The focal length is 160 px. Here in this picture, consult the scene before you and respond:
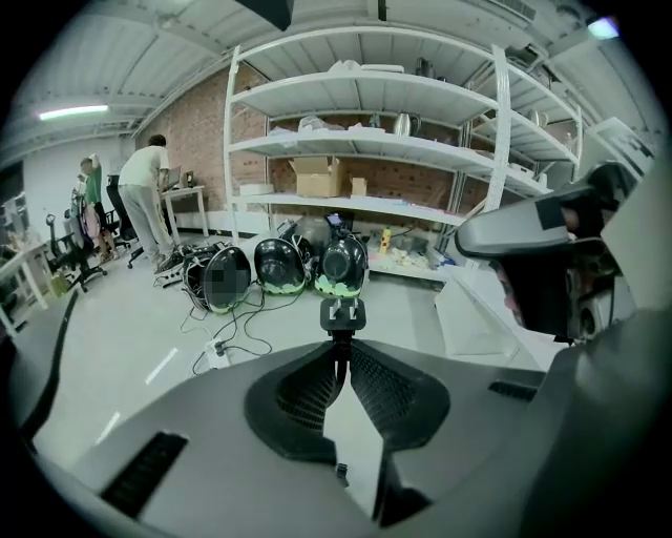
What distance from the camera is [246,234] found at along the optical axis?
6.818 feet

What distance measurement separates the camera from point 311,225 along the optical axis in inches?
44.64

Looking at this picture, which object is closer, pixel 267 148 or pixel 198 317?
pixel 198 317

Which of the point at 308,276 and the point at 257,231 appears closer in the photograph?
the point at 308,276

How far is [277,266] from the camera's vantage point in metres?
0.878

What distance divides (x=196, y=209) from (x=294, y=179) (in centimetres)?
185.4

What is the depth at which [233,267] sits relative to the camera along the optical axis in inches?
29.81

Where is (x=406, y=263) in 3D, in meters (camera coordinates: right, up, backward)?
(0.518, 0.031, -1.165)

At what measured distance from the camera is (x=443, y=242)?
5.044 feet

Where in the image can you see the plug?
(341, 312)

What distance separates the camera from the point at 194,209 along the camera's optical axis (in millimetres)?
2041

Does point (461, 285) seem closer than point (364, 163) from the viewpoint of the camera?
Yes

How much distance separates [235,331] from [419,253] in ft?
5.130

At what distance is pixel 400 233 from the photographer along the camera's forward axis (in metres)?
1.516

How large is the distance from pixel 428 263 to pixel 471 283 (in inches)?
21.17

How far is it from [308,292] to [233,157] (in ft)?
6.626

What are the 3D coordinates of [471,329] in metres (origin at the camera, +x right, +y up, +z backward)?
(0.613, -0.286, -0.586)

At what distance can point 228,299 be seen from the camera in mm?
791
